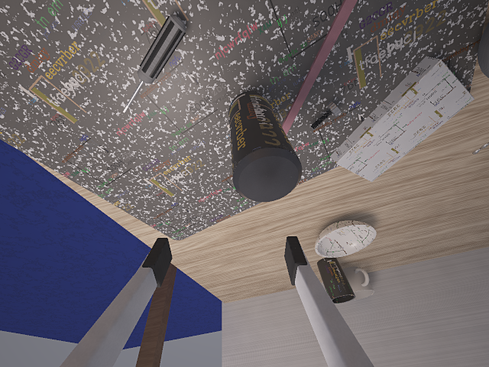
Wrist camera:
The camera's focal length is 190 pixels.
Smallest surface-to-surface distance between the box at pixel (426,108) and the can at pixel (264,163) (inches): 4.7 in
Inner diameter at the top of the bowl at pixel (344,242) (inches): 4.7 in
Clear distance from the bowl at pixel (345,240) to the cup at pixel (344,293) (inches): 2.7 in
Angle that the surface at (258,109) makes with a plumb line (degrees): 0 degrees
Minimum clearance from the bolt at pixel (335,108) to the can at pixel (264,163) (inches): 2.2 in
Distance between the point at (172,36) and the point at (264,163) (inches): 5.9 in
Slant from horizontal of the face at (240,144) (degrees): 90 degrees
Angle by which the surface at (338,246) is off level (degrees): 43 degrees
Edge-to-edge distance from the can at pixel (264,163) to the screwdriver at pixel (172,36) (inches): 2.9 in
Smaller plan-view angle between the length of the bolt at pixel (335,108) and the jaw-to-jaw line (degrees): 48 degrees
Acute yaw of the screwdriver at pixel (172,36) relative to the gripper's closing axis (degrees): 45 degrees
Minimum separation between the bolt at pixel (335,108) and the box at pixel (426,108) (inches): 1.9 in
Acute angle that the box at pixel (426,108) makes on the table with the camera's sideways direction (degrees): 61 degrees
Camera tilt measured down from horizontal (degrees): 48 degrees
